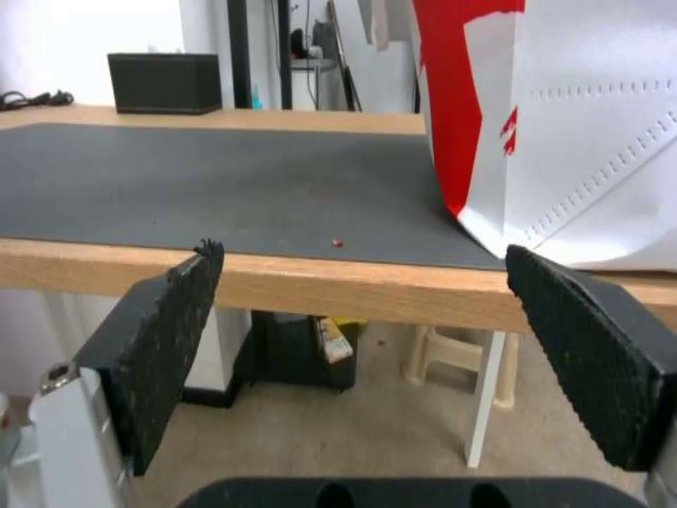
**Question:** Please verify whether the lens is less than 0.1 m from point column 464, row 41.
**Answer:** nope

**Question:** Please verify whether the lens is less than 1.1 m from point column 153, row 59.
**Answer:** yep

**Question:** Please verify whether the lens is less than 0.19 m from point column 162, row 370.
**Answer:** yep

